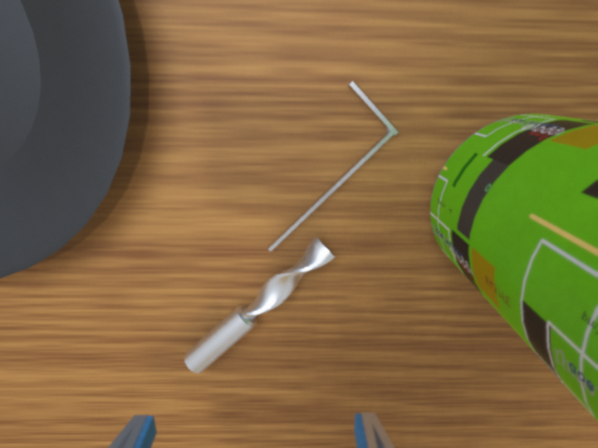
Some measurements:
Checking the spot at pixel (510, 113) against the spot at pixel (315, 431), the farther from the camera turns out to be the spot at pixel (315, 431).
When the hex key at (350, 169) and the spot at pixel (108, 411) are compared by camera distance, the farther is the spot at pixel (108, 411).
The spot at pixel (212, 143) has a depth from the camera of 15.8 centimetres.
